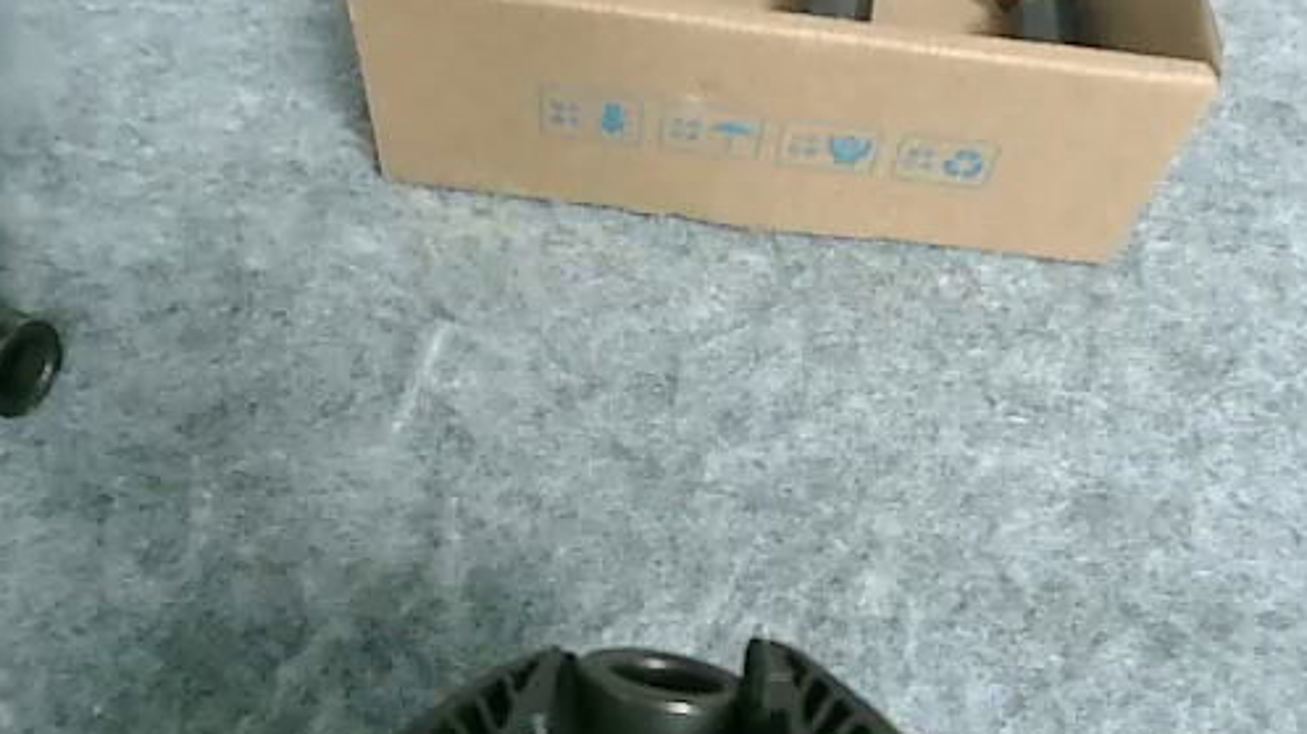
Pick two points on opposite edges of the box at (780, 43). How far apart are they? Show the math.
Actual size ≈ 15.5 cm
Edge pixels: (356, 43), (1218, 43)
Apparent size = 1218 − 356 = 862 px
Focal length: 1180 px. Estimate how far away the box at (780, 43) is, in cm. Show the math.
Distance = focal length × actual size / apparent size = 1180 × 15.5 / 862 = 21.2 cm
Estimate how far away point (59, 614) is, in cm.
18.9
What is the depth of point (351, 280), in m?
0.23
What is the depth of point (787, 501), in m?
0.21
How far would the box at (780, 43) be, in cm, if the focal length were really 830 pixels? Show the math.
Distance = focal length × actual size / apparent size = 830 × 15.5 / 862 = 14.9 cm
